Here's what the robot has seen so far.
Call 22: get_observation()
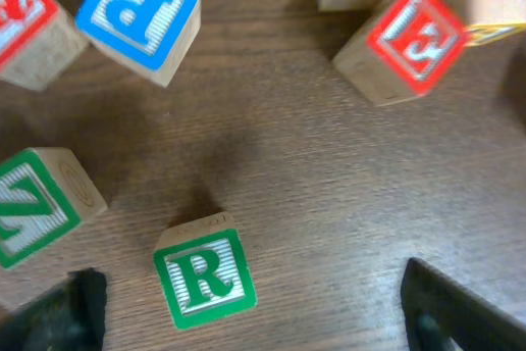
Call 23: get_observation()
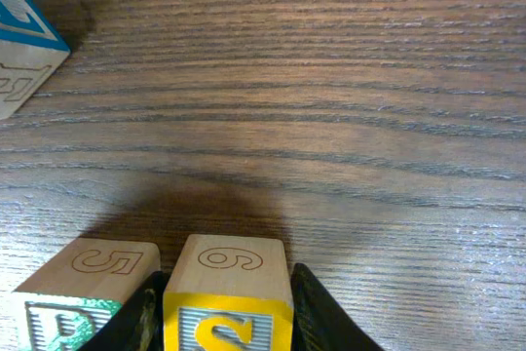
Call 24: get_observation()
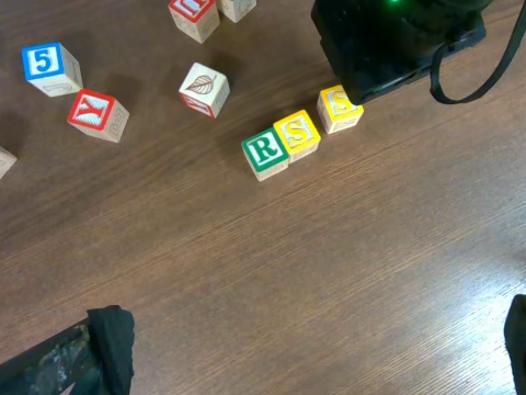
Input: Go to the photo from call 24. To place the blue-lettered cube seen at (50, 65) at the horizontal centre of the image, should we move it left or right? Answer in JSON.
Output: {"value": "right"}
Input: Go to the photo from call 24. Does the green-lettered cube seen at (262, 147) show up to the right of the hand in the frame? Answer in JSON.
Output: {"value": false}
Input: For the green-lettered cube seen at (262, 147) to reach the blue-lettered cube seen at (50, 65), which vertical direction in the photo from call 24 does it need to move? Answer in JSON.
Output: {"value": "up"}
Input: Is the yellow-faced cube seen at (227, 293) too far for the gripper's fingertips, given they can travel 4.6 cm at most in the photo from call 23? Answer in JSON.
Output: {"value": false}
